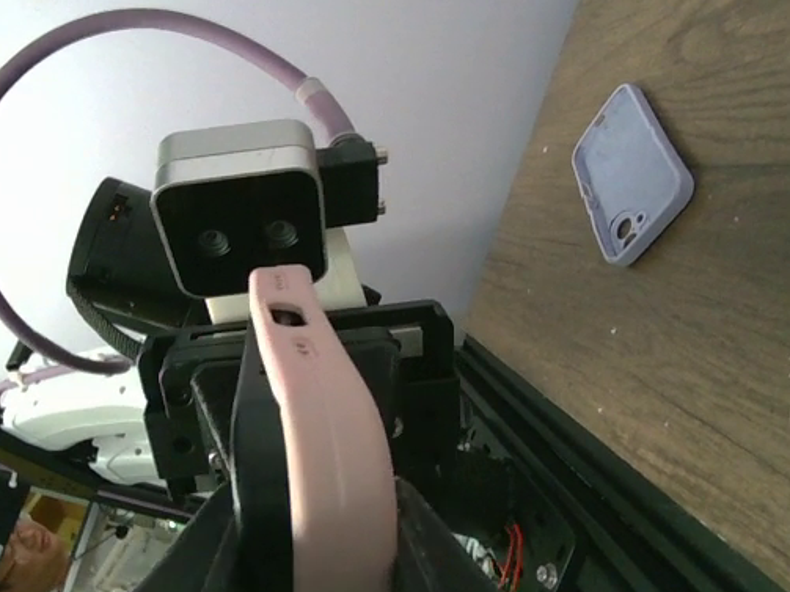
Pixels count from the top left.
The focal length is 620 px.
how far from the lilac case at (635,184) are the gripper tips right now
The lilac case at (635,184) is 42.6 cm away.

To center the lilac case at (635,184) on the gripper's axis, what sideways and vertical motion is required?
The gripper should go 22.8 cm right and 4.1 cm down.

